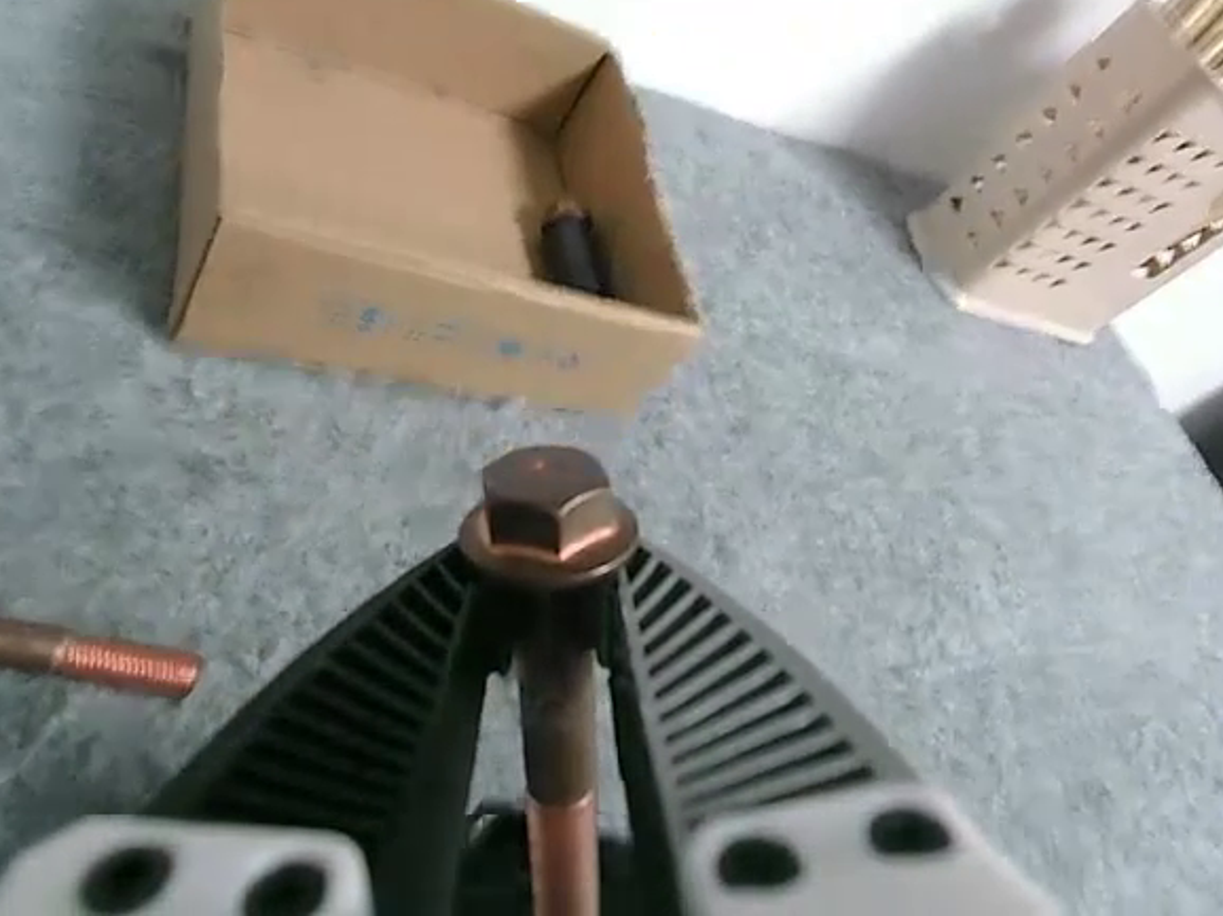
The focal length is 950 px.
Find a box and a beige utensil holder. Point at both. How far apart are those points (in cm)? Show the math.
Box: pixel (388, 121), depth ≈ 36.5 cm
Beige utensil holder: pixel (1126, 174), depth ≈ 46.4 cm
Gap across the image ≈ 33.7 cm
Depth gap = 46.4 - 36.5 = 9.9 cm
Total distance = √(gap across the image² + depth gap²) = √(33.7² + 9.9²) = 35.1 cm
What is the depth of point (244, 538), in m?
0.24
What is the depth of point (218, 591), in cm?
23.3
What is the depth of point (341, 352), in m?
0.28
